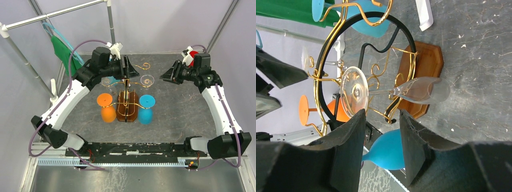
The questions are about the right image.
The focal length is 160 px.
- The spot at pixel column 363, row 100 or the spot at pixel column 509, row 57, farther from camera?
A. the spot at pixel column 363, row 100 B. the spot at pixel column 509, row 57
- B. the spot at pixel column 509, row 57
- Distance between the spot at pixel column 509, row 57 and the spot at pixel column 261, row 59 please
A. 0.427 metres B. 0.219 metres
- A. 0.427 metres
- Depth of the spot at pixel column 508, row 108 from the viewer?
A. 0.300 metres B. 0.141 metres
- A. 0.300 metres
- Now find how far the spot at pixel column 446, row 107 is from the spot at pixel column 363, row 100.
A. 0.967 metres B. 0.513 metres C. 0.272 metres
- C. 0.272 metres
